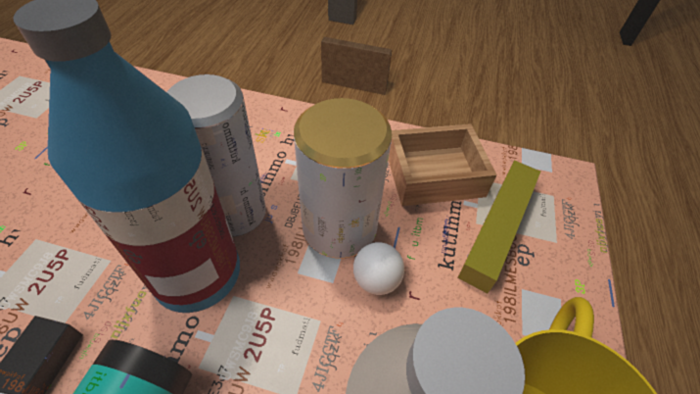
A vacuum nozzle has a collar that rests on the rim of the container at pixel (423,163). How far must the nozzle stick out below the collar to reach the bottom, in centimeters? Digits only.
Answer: 2.6
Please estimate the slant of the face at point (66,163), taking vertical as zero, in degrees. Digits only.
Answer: 26
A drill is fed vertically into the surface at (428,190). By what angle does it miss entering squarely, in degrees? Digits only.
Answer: 90
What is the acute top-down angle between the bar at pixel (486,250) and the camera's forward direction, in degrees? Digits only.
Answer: 29
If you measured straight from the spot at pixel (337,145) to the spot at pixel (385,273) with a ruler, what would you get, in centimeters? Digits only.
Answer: 10.4
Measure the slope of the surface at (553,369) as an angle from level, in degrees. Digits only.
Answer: 85
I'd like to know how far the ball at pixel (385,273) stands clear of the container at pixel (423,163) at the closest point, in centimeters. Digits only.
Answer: 6.0
